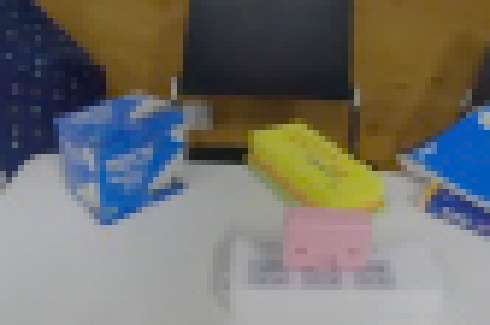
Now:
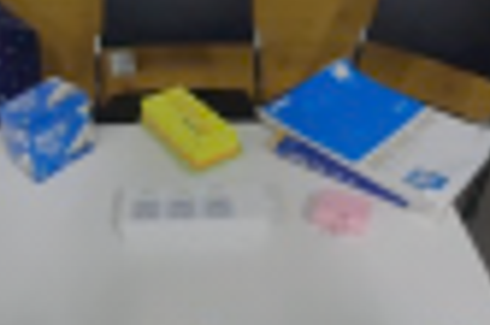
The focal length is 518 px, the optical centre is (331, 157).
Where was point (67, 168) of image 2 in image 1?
[147, 210]
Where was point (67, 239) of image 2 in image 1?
[147, 305]
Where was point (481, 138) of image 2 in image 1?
out of view
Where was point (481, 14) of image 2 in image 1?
out of view
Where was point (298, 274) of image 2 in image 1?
out of view
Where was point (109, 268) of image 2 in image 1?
out of view
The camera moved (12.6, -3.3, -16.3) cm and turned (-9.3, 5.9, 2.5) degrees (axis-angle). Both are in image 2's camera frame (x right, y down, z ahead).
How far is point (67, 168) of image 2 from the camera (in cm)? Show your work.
Match in image 1: (147, 210)
Lens distortion: too large to triangulate
Depth by eye ≈ 65.3 cm
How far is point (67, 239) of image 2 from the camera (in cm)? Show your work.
Match in image 1: (147, 305)
Lens distortion: too large to triangulate
Depth by eye ≈ 55.4 cm
